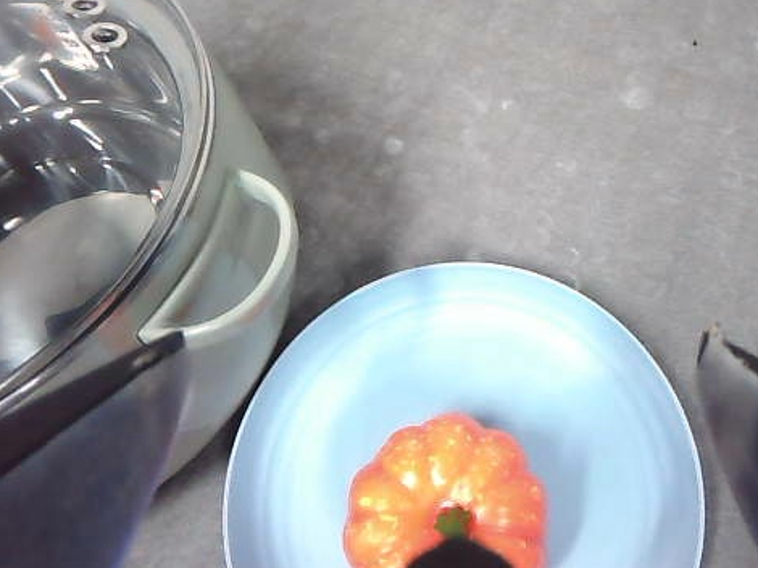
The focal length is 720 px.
> An instruction says 'move ___ from the pumpkin to reach the lid' in the camera's view. Which word would make it wrong, right or left?
right
> After the wrist spins the camera 180 degrees about its viewing axis, where does the lid appear, right or left?
right
